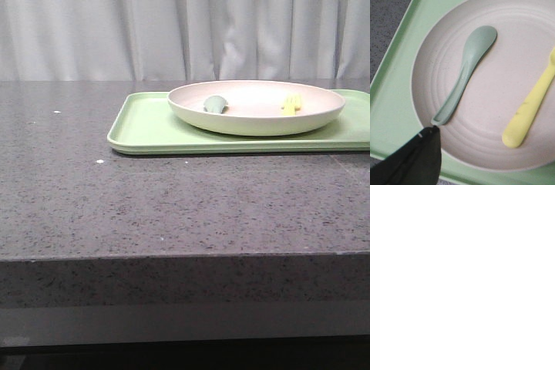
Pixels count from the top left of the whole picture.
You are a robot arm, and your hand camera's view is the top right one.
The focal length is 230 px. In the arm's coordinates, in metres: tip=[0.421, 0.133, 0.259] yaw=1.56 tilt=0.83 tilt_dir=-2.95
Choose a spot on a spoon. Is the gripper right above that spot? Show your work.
Spoon: at (467, 69)
Going straight down, the gripper lands at: (527, 163)
Gap right in the image ≈ -0.067 m
Gap up in the image ≈ 0.114 m
Image right, in the arm's axes = (cos(yaw), sin(yaw)) = (cos(1.56), sin(1.56)) = (0.011, 1.000)
Image up, in the arm's axes = (-sin(yaw), cos(yaw)) = (-1.000, 0.011)
Move = gap right × image right + gap up × image up = -0.067 × (0.011, 1.000) + 0.114 × (-1.000, 0.011) = (-0.115, -0.066) m
Goal = tip + move = (0.421, 0.133) + (-0.115, -0.066) = (0.306, 0.067) m
Length of the move = √((-0.115)² + (-0.066)²) = 0.133 m
Lined up (within 0.02 m)? 0.133 ≥ 0.02, so no
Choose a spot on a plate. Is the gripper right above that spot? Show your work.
Plate: at (511, 73)
Going straight down, the gripper lands at: (527, 163)
Gap right in the image ≈ -0.014 m
Gap up in the image ≈ 0.107 m
Image right, in the arm's axes = (cos(yaw), sin(yaw)) = (cos(1.56), sin(1.56)) = (0.011, 1.000)
Image up, in the arm's axes = (-sin(yaw), cos(yaw)) = (-1.000, 0.011)
Move = gap right × image right + gap up × image up = -0.014 × (0.011, 1.000) + 0.107 × (-1.000, 0.011) = (-0.107, -0.013) m
Goal = tip + move = (0.421, 0.133) + (-0.107, -0.013) = (0.314, 0.120) m
Length of the move = √((-0.107)² + (-0.013)²) = 0.108 m
Lined up (within 0.02 m)? 0.108 ≥ 0.02, so no
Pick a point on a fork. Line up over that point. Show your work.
Fork: at (543, 87)
Going straight down, the gripper lands at: (527, 163)
Gap right in the image ≈ 0.023 m
Gap up in the image ≈ 0.081 m
Image right, in the arm's axes = (cos(yaw), sin(yaw)) = (cos(1.56), sin(1.56)) = (0.011, 1.000)
Image up, in the arm's axes = (-sin(yaw), cos(yaw)) = (-1.000, 0.011)
Move = gap right × image right + gap up × image up = 0.023 × (0.011, 1.000) + 0.081 × (-1.000, 0.011) = (-0.081, 0.024) m
Goal = tip + move = (0.421, 0.133) + (-0.081, 0.024) = (0.340, 0.157) m
Length of the move = √((-0.081)² + 0.024²) = 0.084 m
Lined up before the move (within 0.02 m)? 0.084 ≥ 0.02, so no
